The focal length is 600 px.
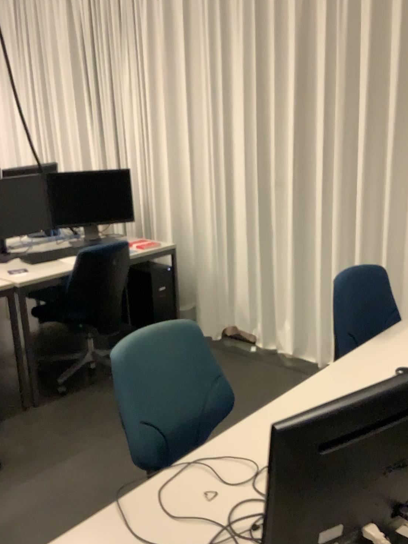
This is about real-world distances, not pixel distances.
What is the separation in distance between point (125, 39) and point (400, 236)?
2.40 meters

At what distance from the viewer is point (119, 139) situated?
4479 mm

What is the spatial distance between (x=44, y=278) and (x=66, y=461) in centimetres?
105

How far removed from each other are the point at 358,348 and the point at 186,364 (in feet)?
2.45

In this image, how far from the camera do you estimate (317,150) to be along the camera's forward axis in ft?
11.1

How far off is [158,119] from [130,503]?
3.34 m

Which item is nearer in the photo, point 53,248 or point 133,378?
point 133,378

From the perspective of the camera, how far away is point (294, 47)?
3373mm

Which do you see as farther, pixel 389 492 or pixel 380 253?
pixel 380 253

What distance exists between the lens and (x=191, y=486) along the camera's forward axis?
132cm

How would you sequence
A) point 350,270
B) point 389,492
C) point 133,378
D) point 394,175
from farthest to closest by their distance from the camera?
point 394,175 → point 350,270 → point 133,378 → point 389,492

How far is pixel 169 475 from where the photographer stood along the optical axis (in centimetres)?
136

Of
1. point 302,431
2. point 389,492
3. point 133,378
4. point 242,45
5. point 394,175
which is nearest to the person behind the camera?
point 302,431

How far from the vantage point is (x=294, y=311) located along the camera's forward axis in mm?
3757

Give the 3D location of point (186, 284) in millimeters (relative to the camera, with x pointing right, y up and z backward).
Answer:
(-128, -89, -4367)

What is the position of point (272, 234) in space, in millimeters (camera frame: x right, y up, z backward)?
(432, 238, -3745)

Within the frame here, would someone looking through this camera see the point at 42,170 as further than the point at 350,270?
Yes

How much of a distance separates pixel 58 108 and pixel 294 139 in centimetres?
223

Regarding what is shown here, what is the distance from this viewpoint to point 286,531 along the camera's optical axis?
2.85 feet

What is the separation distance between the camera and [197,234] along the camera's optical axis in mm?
4193

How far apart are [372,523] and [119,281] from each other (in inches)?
106

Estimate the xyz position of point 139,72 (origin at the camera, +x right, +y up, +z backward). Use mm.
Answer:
(-451, 1391, -4240)

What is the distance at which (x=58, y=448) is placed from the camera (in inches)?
115
